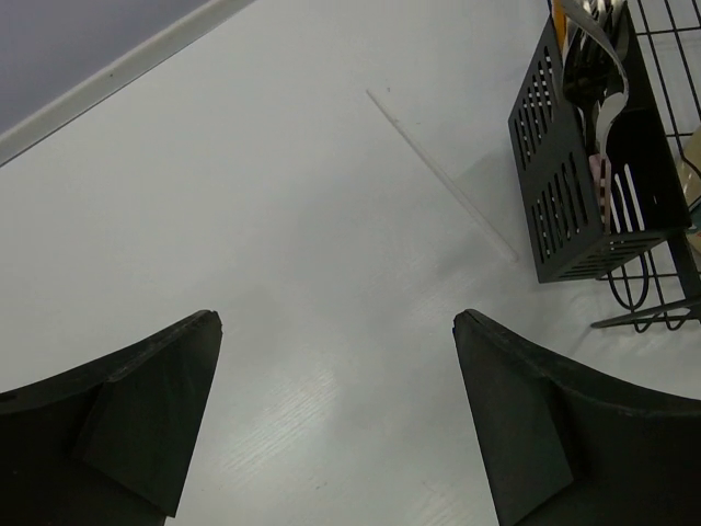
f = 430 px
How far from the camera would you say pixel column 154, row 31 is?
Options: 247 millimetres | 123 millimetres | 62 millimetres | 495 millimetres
495 millimetres
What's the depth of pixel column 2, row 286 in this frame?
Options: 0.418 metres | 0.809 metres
0.418 metres
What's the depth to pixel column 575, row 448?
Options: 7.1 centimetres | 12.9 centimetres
7.1 centimetres
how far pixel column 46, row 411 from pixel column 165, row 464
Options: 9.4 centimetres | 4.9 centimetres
4.9 centimetres
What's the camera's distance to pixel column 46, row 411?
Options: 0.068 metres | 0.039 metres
0.068 metres
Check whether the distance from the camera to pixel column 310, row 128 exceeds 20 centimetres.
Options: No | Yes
Yes
